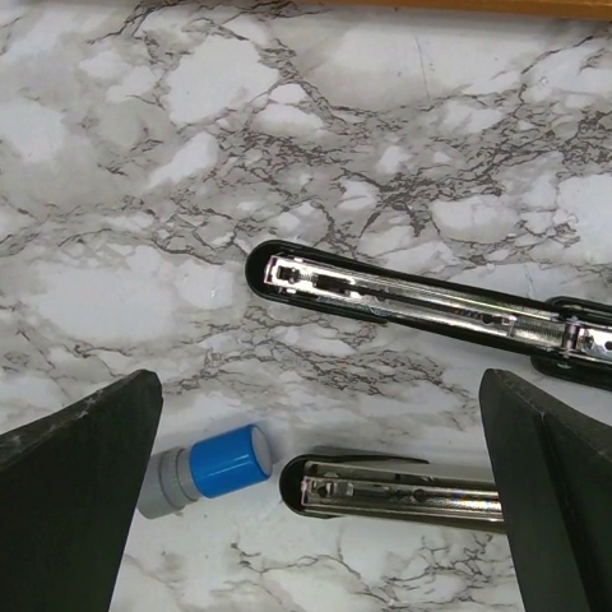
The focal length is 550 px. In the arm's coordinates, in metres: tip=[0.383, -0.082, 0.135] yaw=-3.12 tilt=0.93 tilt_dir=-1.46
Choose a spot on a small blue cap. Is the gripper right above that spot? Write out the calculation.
Small blue cap: pixel (230, 455)
Spot straight below the gripper: (360, 364)
Error right in the image ~ -0.057 m
Error up in the image ~ -0.041 m
Image right, in the arm's axes = (cos(yaw), sin(yaw)) = (cos(-3.12), sin(-3.12)) = (-1.000, -0.022)
Image up, in the arm's axes = (-sin(yaw), cos(yaw)) = (0.022, -1.000)
Move = error right * image right + error up * image up = -0.057 * (-1.000, -0.022) + (-0.041) * (0.022, -1.000) = (0.056, 0.042) m
Target = tip + move = (0.383, -0.082) + (0.056, 0.042) = (0.439, -0.040) m
Distance to move = sqrt(0.056**2 + 0.042**2) = 0.070 m
Lined up (within 0.02 m)? 0.070 >= 0.02, so no
